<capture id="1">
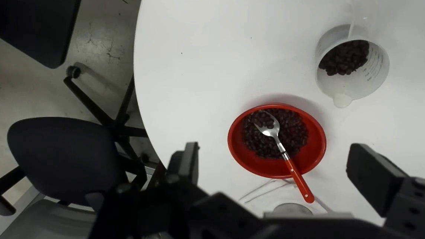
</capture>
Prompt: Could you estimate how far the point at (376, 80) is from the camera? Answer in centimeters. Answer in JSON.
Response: {"result_cm": 37.1}

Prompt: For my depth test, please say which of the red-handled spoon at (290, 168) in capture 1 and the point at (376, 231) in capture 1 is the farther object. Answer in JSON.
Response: {"result": "red-handled spoon at (290, 168) in capture 1"}

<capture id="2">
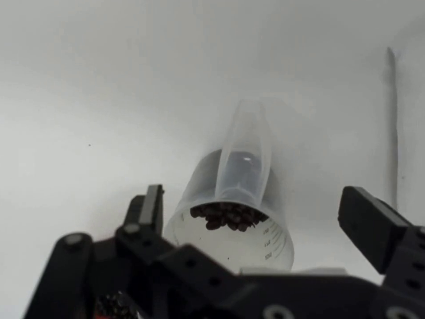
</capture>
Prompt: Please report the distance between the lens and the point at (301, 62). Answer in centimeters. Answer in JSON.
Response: {"result_cm": 23.2}

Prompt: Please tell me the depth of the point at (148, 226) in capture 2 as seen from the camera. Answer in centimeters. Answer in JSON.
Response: {"result_cm": 11.7}

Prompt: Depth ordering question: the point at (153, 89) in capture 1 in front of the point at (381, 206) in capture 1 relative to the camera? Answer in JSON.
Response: {"result": false}

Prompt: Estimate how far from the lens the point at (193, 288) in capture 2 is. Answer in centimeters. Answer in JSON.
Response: {"result_cm": 8.4}

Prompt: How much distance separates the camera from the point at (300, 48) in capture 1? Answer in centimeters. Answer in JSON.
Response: {"result_cm": 42.5}

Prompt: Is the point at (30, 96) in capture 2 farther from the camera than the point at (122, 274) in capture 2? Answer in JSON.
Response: {"result": true}

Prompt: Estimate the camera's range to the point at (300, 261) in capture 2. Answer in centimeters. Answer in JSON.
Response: {"result_cm": 33.0}

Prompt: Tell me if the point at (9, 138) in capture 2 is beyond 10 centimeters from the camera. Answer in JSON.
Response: {"result": true}

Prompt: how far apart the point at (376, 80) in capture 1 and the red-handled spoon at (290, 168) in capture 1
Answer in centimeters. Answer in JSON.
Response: {"result_cm": 21.6}

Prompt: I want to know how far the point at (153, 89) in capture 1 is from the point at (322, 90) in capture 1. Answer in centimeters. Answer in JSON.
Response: {"result_cm": 30.9}

